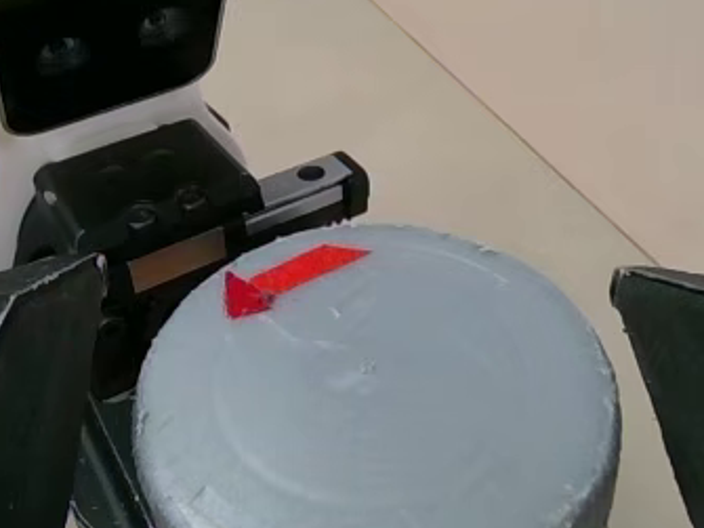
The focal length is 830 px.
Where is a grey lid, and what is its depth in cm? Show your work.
Location: (381, 453)
Edges: (137, 436), (618, 436)
Size in pixels = 618 - 137 = 481 px
Actual size ~ 4.8 cm
Depth = focal length * actual size / size in pixels = 830 * 4.8 / 481 = 8.3 cm
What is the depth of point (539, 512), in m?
0.07
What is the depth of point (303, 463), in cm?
7.6
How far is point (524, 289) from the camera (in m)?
0.09
